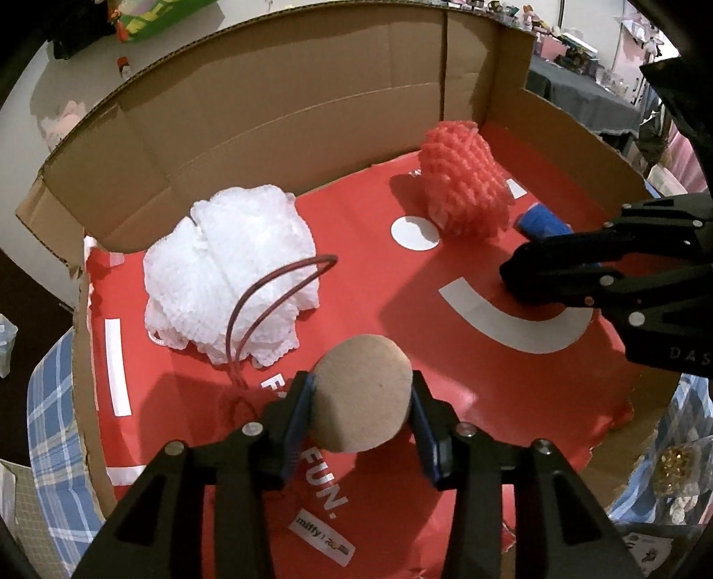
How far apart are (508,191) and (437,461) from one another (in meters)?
0.149

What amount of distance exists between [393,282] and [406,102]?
0.463ft

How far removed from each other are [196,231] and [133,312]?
0.080 meters

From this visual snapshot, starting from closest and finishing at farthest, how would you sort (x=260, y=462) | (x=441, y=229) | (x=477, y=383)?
1. (x=260, y=462)
2. (x=477, y=383)
3. (x=441, y=229)

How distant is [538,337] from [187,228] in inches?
7.46

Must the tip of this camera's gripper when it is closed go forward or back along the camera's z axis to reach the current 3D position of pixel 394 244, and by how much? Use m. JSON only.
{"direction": "forward", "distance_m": 0.036}

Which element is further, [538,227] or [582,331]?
[538,227]

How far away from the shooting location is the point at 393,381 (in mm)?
106

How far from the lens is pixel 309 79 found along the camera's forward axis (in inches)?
4.67

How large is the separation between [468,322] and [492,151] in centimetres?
18.9

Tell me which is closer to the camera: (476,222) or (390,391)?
(390,391)

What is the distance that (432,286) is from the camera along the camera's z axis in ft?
0.496

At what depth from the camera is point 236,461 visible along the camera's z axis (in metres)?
0.062

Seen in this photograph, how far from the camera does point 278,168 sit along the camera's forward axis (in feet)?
0.538

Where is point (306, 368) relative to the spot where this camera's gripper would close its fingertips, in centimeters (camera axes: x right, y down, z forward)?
(-2.6, -0.5, 0.6)

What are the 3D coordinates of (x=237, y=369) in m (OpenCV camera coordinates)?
(-0.059, 0.030, 0.124)

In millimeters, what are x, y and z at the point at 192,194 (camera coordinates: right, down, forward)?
(-107, -75, 143)

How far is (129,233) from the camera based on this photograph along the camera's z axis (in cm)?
13.1

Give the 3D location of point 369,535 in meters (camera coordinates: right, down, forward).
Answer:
(0.006, 0.108, 0.097)

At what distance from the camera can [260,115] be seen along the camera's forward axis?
0.410ft

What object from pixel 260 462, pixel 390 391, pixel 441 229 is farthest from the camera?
pixel 441 229

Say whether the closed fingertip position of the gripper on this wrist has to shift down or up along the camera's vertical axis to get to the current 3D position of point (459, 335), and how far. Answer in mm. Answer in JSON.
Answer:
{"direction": "up", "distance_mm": 21}

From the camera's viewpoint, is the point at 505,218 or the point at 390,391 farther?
the point at 505,218

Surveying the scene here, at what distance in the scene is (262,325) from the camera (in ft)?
0.356

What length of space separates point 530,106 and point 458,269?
17.5 centimetres

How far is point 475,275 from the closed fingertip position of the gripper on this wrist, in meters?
0.093

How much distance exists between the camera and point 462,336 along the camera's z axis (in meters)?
0.137
